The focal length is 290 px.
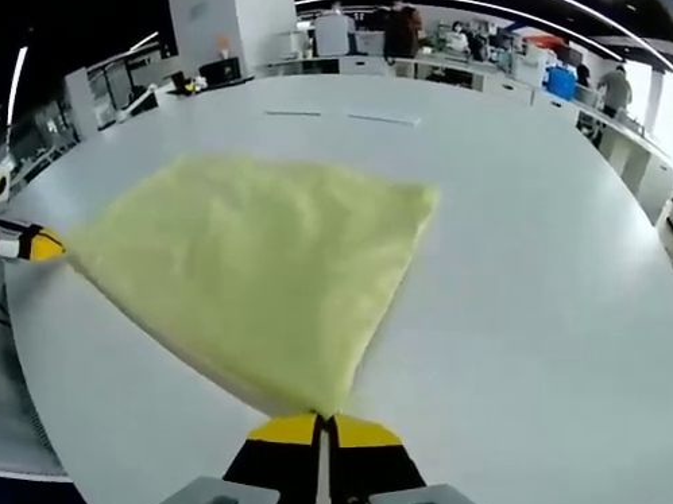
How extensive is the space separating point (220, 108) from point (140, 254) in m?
0.62

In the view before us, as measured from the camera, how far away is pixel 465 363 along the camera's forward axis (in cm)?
13.3

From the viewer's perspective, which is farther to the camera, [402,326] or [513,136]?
[513,136]

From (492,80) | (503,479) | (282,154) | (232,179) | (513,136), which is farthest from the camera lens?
(492,80)

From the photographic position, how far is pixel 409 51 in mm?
1832

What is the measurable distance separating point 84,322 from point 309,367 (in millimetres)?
194

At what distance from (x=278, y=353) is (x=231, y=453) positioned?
0.06 metres

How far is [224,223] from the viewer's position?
0.23 m

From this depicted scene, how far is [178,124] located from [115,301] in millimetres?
618

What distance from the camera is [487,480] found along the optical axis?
85mm

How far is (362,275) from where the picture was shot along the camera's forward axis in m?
0.18

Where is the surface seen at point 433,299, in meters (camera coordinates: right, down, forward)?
(0.060, 0.028, 0.166)

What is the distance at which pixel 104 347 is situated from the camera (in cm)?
14.5

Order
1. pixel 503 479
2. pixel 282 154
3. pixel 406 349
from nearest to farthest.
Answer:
pixel 503 479 → pixel 406 349 → pixel 282 154

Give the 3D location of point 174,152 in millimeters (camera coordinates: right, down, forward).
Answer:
(-278, -181, 422)

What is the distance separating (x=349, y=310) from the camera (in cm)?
16.1

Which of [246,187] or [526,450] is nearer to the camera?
[526,450]

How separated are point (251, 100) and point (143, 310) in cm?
69.5

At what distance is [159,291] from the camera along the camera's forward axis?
18.0 centimetres

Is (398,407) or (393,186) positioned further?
(393,186)

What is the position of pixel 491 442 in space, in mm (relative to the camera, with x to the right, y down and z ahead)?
(76, 88, 99)

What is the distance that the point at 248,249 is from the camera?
204mm
